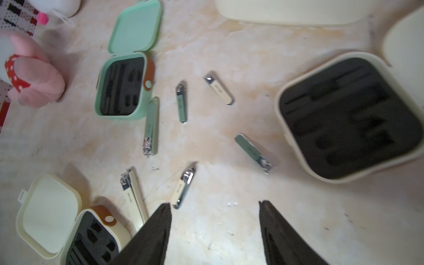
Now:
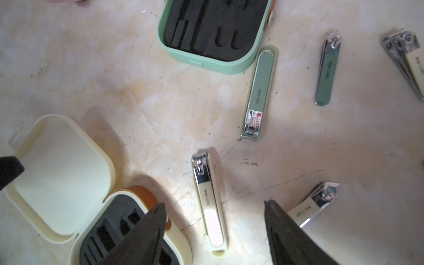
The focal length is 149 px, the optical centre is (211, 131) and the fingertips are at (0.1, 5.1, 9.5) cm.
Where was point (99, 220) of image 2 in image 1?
[75, 235]
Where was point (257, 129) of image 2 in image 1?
[149, 148]
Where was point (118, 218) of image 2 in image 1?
[85, 229]
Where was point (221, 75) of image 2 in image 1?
[134, 121]
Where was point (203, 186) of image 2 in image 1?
[126, 191]
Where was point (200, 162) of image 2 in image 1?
[123, 177]
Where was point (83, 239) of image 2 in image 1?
[67, 251]
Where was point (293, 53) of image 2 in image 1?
[167, 97]
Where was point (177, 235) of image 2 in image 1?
[119, 228]
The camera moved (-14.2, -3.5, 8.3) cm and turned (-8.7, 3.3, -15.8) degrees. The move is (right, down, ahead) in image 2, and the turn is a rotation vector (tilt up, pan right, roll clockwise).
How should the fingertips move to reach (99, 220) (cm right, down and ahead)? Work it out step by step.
Same point in image 1: (75, 235)
Lens distortion: small
With the camera's turn undone = (75, 235) rotated by (8.7, -3.3, 15.8) degrees = (49, 170)
Shift in x = 49 - 99 = -50 px
Pixels from centre = 49 - 211 = -162 px
Depth = (focal length * move right - pixels from centre * move ahead) / shift = (149 * (-14.2) - (-162) * 8.3) / (-50) = (-2115.8 - (-1344.6)) / (-50) = -771.2 / (-50) = 15.4 cm
Right of the camera ≈ -11.6 cm
Down from the camera ≈ 8.7 cm
Offset = (right, down, depth) - fingertips = (-11.6, 8.7, 15.4) - (0.1, 5.1, 9.5) = (-11.7, 3.6, 5.9) cm
Between the fingers? no
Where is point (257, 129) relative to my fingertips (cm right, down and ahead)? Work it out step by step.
Same point in image 1: (149, 148)
Lens distortion: small
With the camera's turn undone = (149, 148) rotated by (8.7, -3.3, 15.8) degrees = (139, 106)
Shift in x = 139 - 257 = -118 px
Pixels from centre = 139 - 211 = -72 px
Depth = (focal length * move right - pixels from centre * move ahead) / shift = (149 * (-14.2) - (-72) * 8.3) / (-118) = (-2115.8 - (-597.6)) / (-118) = -1518.2 / (-118) = 12.9 cm
Right of the camera = (x - centre x) * depth / focal length = (257 - 211) * 12.9 / 149 = 4.0 cm
Down from the camera = (y - centre y) * depth / focal length = (129 - 131) * 12.9 / 149 = -0.2 cm
Offset = (right, down, depth) - fingertips = (4.0, -0.2, 12.9) - (0.1, 5.1, 9.5) = (3.9, -5.3, 3.4) cm
Between the fingers? no
